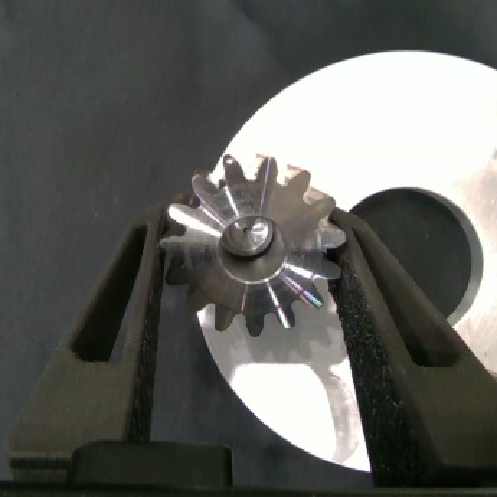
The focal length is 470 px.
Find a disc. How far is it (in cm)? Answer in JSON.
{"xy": [389, 123], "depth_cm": 15.0}
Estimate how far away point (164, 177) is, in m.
0.16
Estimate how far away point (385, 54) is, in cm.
15.2
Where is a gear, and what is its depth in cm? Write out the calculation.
Pixel: (255, 239)
Edge pixels: (193, 176), (306, 303)
Apparent span = √((306 − 193)² + (303 − 176)²) = 170 px
Physical span ≈ 3.9 cm
Distance = focal length × physical span ÷ apparent span = 470 × 3.9 ÷ 170 = 10.8 cm
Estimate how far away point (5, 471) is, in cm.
16.3
